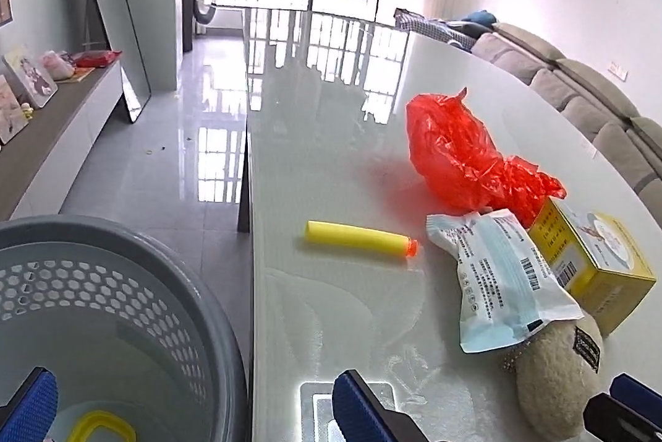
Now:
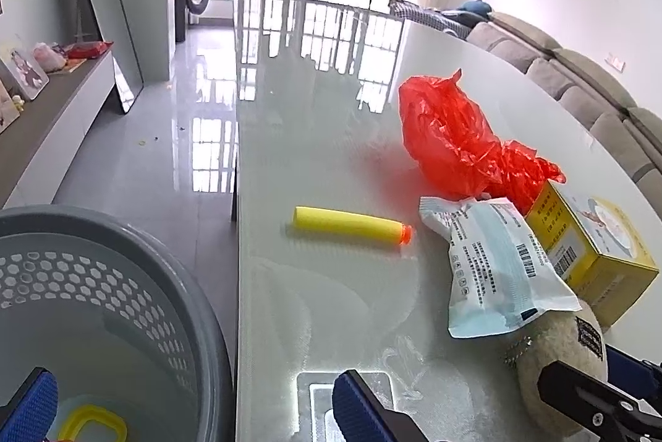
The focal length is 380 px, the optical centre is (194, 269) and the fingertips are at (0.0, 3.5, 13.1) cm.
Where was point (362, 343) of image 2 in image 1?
[369, 351]
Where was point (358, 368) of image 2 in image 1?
[361, 371]
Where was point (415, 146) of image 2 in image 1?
[421, 161]
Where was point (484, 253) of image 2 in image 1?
[490, 269]
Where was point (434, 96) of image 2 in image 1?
[440, 114]
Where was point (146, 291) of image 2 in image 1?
[160, 299]
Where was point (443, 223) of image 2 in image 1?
[449, 240]
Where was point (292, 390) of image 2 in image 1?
[297, 398]
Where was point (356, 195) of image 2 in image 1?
[363, 208]
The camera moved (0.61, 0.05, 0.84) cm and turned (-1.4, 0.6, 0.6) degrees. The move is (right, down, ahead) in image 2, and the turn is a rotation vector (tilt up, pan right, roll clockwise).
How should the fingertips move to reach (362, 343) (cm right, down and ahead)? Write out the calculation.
Same point in image 1: (369, 351)
Lens distortion: too large to triangulate
Estimated depth ≈ 15.8 cm
Right of the camera ≈ 7.6 cm
Down from the camera ≈ 3.3 cm
Offset = (right, down, depth) - fingertips = (7.6, 3.3, 15.8) - (0.0, 3.5, 13.1) = (7.6, -0.2, 2.7) cm
If I closed now, would that point be between the fingertips? no
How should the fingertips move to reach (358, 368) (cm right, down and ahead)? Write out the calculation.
Same point in image 1: (361, 371)
Lens distortion: too large to triangulate
Estimated depth ≈ 15.1 cm
Right of the camera ≈ 7.2 cm
Down from the camera ≈ 4.3 cm
Offset = (right, down, depth) - fingertips = (7.2, 4.3, 15.1) - (0.0, 3.5, 13.1) = (7.2, 0.8, 2.0) cm
If I closed now, would that point be between the fingertips? no
